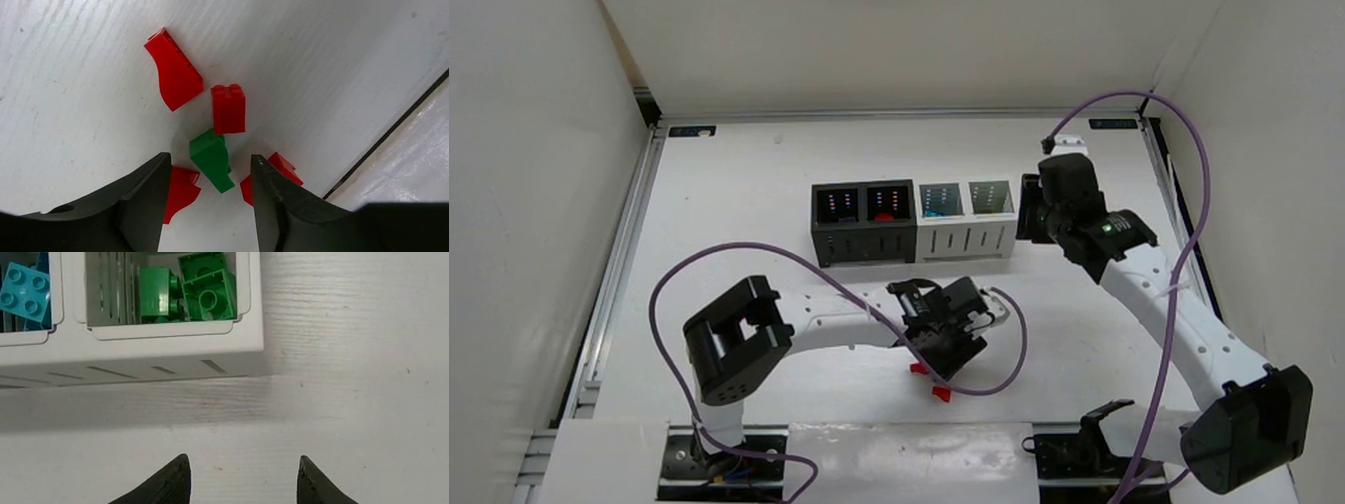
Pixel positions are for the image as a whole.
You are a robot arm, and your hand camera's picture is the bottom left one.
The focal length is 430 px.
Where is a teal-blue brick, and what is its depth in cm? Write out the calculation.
Position in the image: (25, 292)
Edges: (22, 317), (37, 269)
Span in the image = sqrt((37 - 22)^2 + (317 - 269)^2) = 50 px
True span: about 3.2 cm
Distance = focal length * true span / span in the image = 430 * 3.2 / 50 = 27.5 cm
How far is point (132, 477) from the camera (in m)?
0.341
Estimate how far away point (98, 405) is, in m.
0.341
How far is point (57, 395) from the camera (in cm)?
34.3
